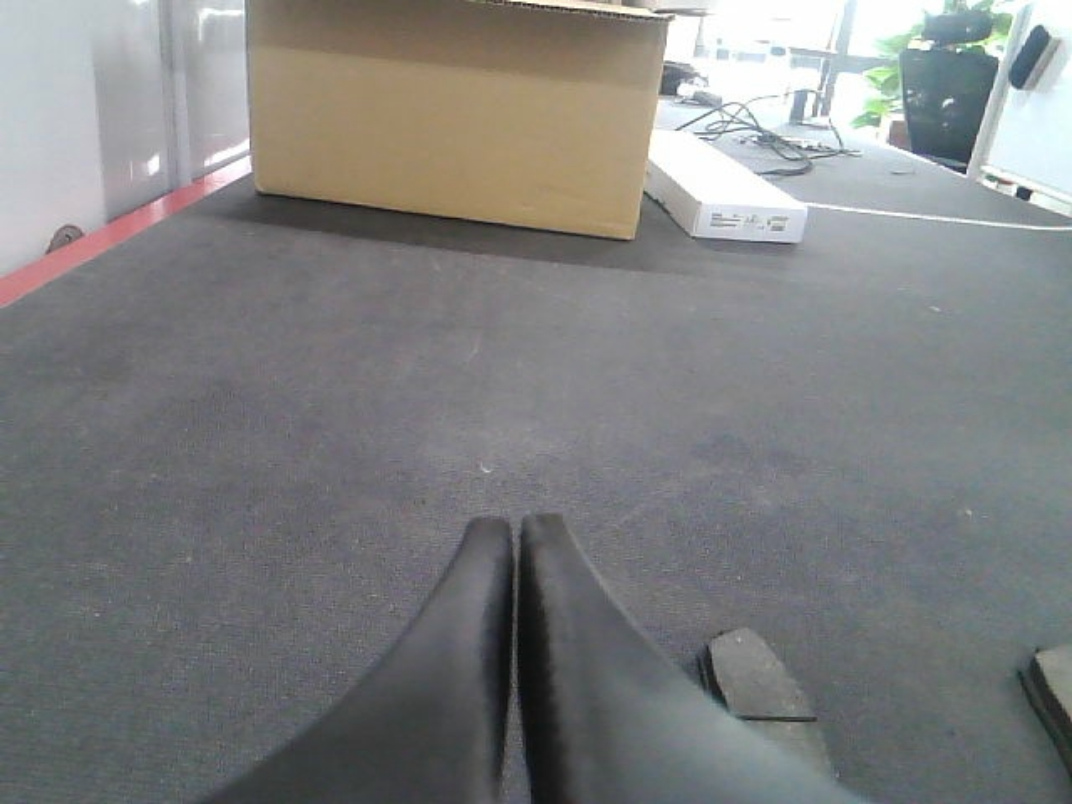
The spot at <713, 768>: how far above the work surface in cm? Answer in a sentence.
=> It's 19.4 cm up.
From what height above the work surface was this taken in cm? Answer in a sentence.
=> It's 24.7 cm up.
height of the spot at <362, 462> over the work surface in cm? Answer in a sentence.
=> It's 0.0 cm up.
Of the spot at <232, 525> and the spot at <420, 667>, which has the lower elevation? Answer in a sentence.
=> The spot at <232, 525> is lower.
